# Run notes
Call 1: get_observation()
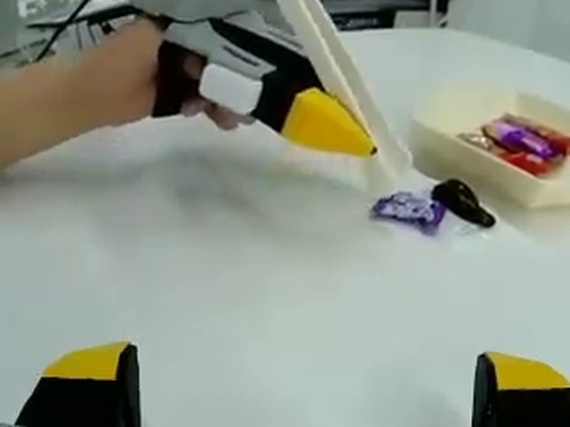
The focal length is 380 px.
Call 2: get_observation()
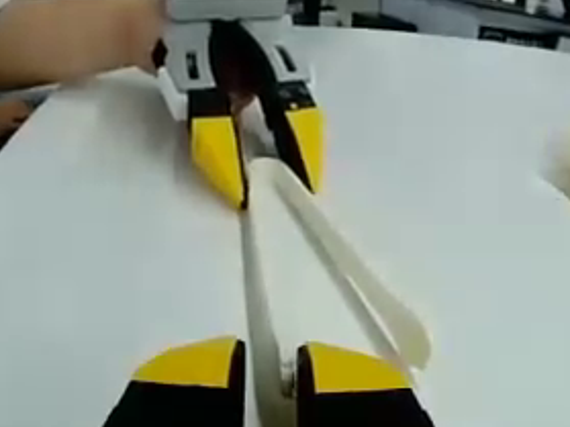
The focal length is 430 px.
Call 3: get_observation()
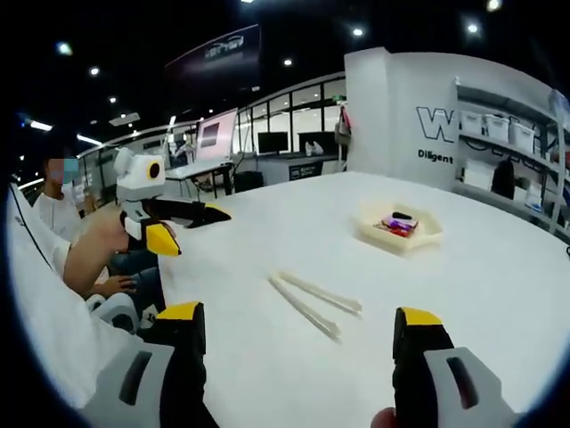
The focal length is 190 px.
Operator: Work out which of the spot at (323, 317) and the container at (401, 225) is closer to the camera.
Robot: The spot at (323, 317)
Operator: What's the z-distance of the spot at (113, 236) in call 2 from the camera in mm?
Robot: About 179 millimetres
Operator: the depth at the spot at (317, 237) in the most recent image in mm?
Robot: About 389 millimetres
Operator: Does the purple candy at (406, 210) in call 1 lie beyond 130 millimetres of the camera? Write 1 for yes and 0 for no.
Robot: 1
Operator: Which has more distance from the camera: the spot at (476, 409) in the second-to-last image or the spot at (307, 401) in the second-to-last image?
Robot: The spot at (476, 409) in the second-to-last image
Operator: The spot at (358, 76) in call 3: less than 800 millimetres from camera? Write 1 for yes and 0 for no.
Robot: 0
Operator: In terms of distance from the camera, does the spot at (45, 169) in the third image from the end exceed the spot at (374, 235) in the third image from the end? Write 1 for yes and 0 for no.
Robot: 1
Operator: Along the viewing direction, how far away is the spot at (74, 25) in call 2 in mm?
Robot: About 309 millimetres
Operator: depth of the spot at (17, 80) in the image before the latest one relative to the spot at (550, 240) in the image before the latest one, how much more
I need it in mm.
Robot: About 123 millimetres
